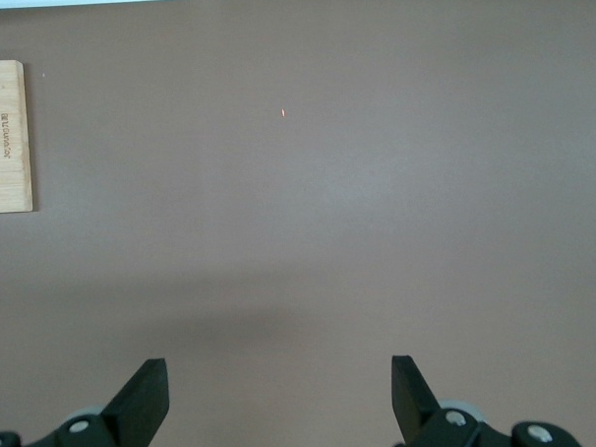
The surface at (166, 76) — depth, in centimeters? 62.1
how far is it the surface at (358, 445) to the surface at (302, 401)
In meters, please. 0.120
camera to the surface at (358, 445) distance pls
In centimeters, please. 62.6
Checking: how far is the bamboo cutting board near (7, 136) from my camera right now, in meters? 0.613
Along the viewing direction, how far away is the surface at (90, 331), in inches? 24.9
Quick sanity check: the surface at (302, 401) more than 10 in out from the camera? yep
